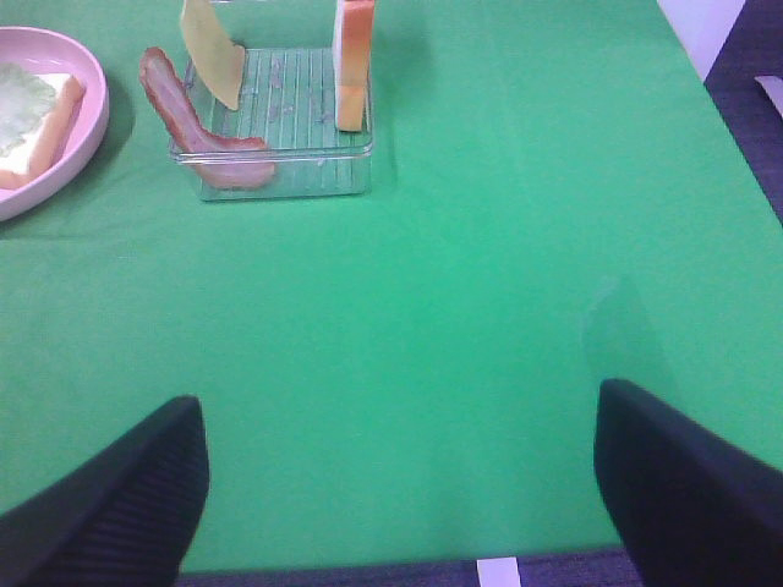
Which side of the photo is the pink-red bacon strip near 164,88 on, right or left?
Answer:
left
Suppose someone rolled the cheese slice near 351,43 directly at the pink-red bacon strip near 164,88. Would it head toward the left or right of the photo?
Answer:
left
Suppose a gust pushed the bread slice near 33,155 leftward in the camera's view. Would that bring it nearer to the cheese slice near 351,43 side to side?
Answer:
no
